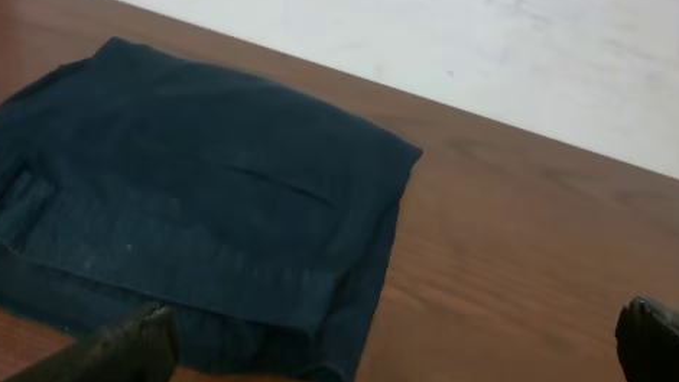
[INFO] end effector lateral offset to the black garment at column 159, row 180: Left by 6 in.
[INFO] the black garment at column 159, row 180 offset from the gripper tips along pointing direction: 7 in.
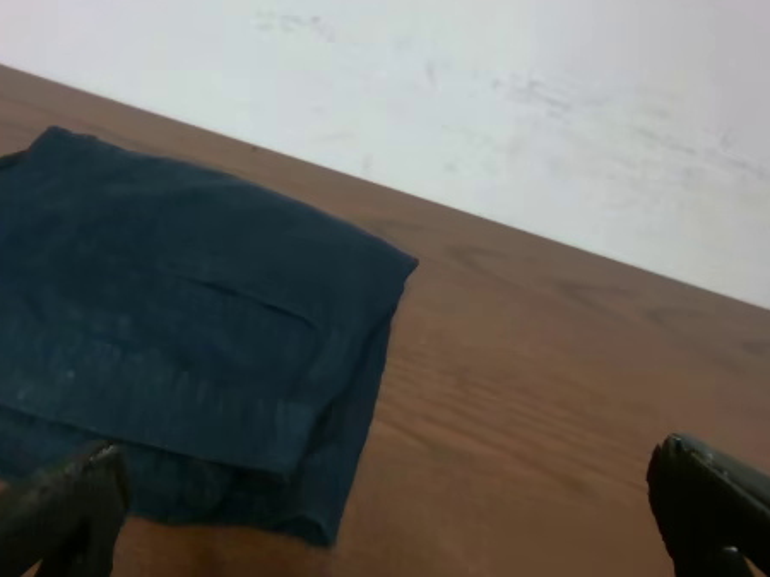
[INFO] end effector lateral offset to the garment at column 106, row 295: Left by 6 in.
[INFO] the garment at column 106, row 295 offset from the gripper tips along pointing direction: 7 in.
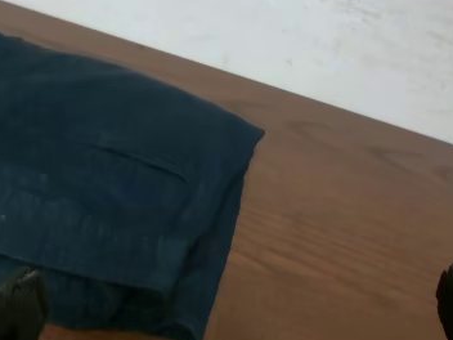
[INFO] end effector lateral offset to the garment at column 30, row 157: Left by 6 in.
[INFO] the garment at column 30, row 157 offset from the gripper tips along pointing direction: 7 in.
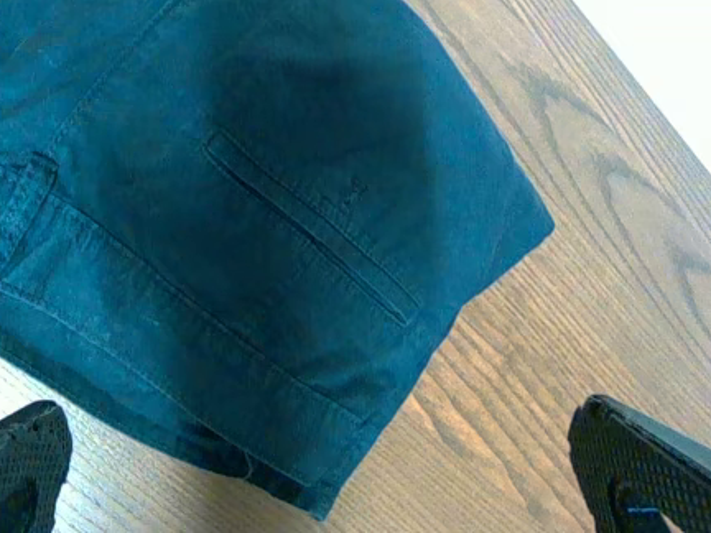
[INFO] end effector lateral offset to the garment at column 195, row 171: Left by 2 in.
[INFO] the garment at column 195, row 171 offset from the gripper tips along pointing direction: 6 in.
